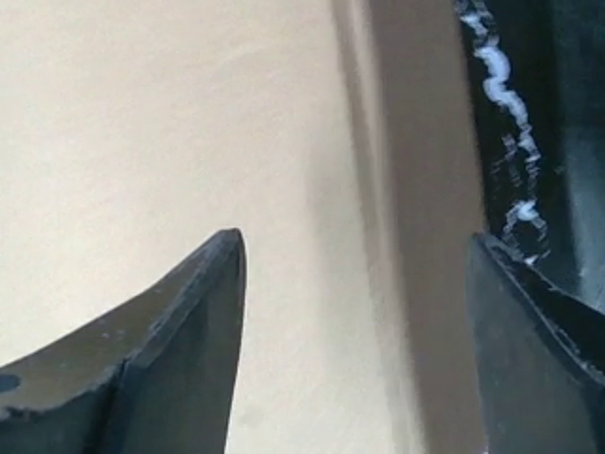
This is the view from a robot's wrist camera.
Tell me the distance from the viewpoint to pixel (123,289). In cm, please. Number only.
22.8

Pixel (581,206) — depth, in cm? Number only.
20.6

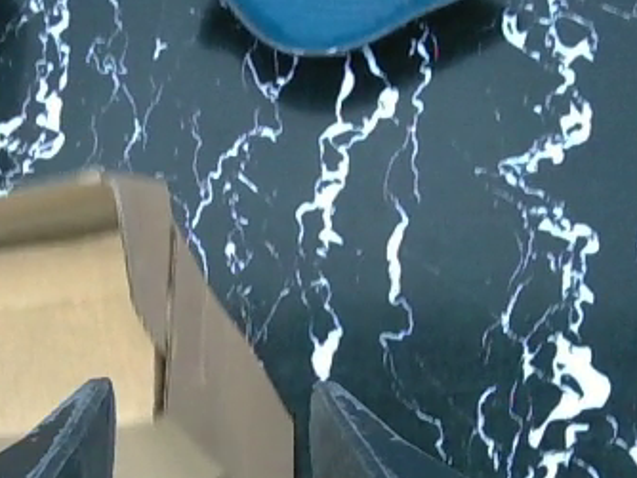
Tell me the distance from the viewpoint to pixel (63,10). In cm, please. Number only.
53.0

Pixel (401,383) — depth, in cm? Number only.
38.8

